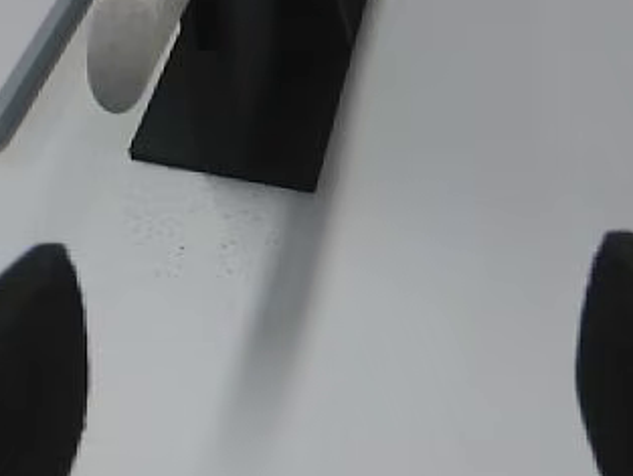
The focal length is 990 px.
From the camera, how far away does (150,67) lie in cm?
26.5

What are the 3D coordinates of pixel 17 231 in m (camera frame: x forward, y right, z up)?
(0.392, -0.116, 0.003)

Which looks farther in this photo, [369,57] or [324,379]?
[369,57]

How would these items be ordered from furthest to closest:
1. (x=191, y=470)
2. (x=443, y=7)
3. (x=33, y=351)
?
(x=443, y=7) → (x=191, y=470) → (x=33, y=351)

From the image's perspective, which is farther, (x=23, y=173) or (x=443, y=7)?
(x=443, y=7)

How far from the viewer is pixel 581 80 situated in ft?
1.434

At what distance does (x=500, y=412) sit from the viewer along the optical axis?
35.6 centimetres

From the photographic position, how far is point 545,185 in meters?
0.406

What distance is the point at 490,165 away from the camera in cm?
41.2

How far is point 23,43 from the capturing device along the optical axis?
17.16 inches

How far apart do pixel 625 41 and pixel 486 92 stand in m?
0.075

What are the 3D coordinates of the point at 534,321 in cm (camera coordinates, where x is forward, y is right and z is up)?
(37.4, 8.1, -3.1)

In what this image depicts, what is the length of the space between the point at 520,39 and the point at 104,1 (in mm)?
248

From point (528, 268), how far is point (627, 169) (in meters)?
0.068

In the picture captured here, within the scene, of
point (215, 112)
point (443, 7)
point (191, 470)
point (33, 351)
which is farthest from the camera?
point (443, 7)

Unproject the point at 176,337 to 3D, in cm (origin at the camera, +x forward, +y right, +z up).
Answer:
(37.0, -5.0, -3.5)

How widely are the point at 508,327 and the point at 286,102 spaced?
0.437 feet

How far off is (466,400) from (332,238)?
81mm

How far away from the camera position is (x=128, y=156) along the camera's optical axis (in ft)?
1.350

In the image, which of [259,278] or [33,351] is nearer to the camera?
[33,351]

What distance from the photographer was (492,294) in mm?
380

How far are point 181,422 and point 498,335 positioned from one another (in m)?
0.118

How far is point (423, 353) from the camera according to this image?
1.204 feet
